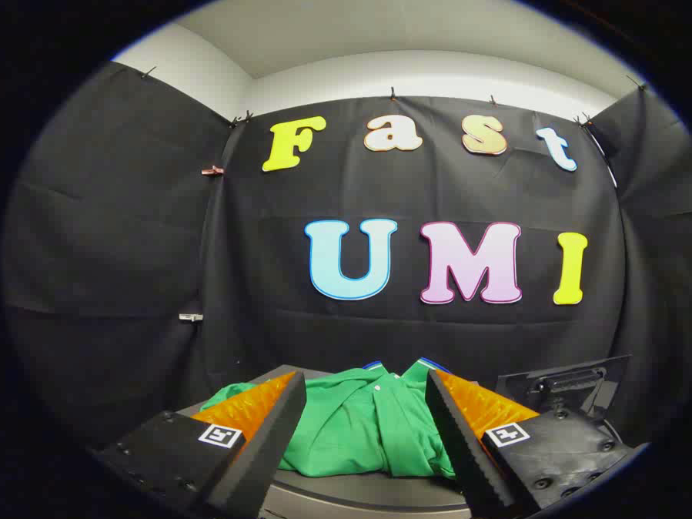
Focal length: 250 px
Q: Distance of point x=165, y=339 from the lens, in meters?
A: 0.774 meters or so.
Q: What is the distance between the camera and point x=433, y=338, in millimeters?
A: That's 789 millimeters.
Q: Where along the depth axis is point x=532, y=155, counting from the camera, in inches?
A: 29.2 inches or so.
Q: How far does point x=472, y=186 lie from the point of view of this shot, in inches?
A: Maybe 31.6 inches.
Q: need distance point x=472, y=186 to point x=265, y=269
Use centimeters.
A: Around 87.2 centimeters.
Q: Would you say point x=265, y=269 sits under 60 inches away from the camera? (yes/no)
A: Yes
